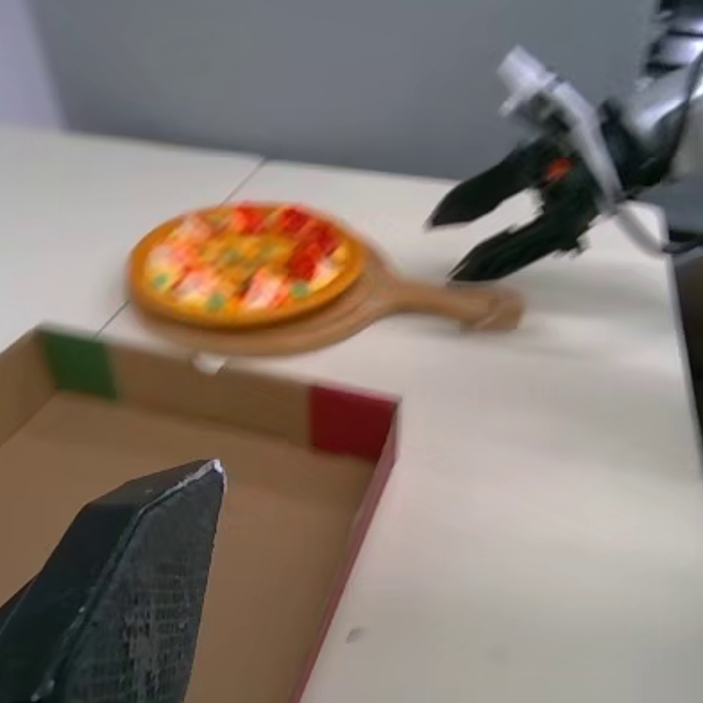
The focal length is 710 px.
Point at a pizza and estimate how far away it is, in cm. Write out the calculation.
Position in the image: (249, 263)
Edge pixels: (133, 264), (360, 264)
Size in the image = 360 - 133 = 227 px
True size ≈ 15.8 cm
Depth = focal length × true size / size in the image = 710 × 15.8 / 227 = 49.4 cm
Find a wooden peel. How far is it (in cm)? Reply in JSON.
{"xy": [380, 294], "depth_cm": 50.6}
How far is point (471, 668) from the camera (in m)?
0.297
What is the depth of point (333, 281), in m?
0.487
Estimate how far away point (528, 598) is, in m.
0.327
